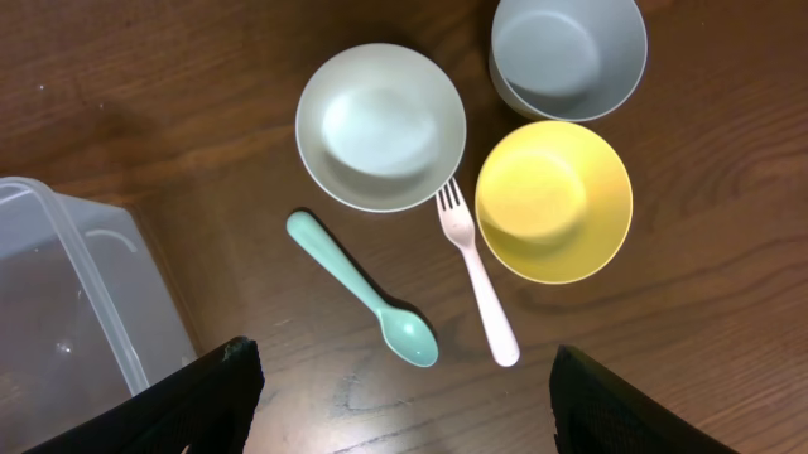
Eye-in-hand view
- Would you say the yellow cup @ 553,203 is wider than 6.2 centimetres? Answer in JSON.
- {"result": true}
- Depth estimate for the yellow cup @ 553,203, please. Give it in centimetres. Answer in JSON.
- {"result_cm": 33.9}
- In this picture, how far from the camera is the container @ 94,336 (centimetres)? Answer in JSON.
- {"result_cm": 31.2}
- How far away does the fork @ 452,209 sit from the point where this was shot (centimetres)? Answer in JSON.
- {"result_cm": 33.1}
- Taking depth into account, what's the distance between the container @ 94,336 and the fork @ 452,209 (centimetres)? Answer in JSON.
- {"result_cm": 29.5}
